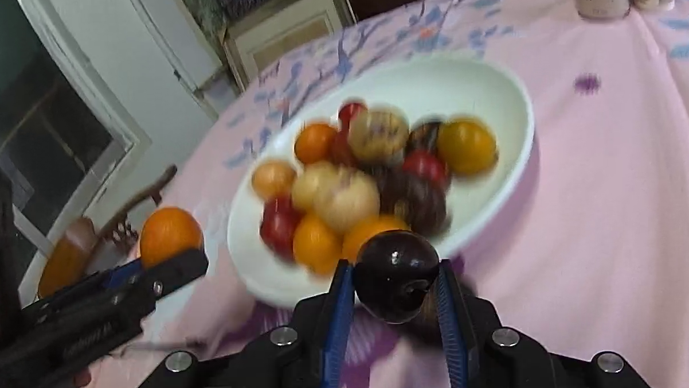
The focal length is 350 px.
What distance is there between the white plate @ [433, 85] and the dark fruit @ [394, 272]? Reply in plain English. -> From the white plate @ [433, 85] to the dark fruit @ [394, 272] it is 23.6 cm.
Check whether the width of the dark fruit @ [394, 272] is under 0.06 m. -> yes
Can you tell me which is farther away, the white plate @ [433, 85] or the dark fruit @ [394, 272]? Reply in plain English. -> Of the pair the white plate @ [433, 85] and the dark fruit @ [394, 272], the one farther out is the white plate.
